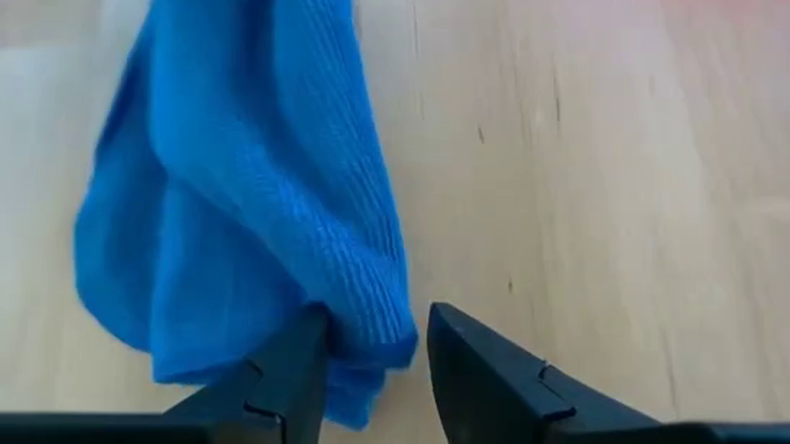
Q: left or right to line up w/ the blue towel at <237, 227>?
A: Left.
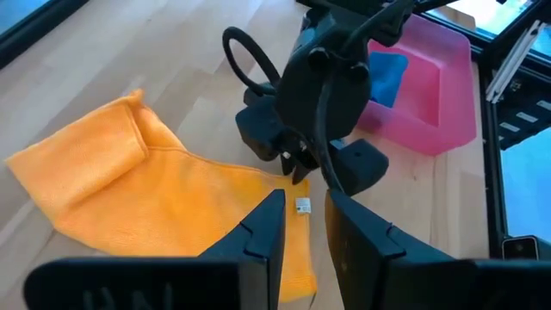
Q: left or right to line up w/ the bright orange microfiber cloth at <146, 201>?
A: Left.
